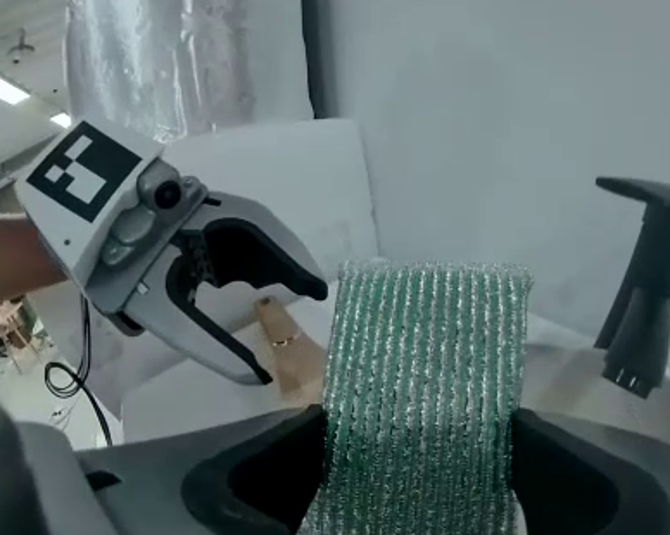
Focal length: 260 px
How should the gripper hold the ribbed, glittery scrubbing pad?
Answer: Gently but firmly, by its sides.
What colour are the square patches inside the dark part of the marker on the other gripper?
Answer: The patches are white.
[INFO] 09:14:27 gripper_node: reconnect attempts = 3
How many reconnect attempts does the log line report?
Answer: 3 attempts
Please determine whether the spot at [449, 306] is closer to the camera than the spot at [524, 252].
Answer: yes
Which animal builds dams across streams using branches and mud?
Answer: The beaver
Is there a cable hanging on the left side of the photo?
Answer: Yes, a black one.
